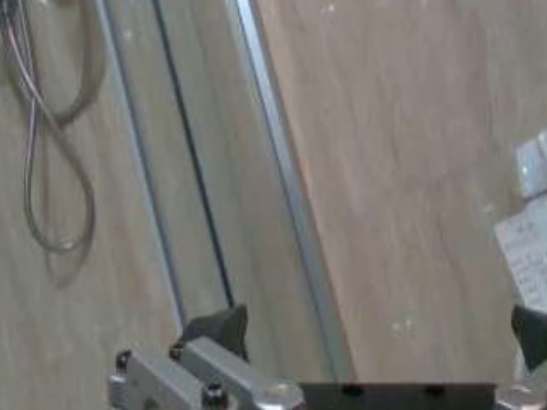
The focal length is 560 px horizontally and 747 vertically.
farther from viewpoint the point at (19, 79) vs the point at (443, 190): the point at (19, 79)
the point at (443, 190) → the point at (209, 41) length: 18 in
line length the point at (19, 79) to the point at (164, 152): 13 in
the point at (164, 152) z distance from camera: 40 in
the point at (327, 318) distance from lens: 38 in
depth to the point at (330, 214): 38 in
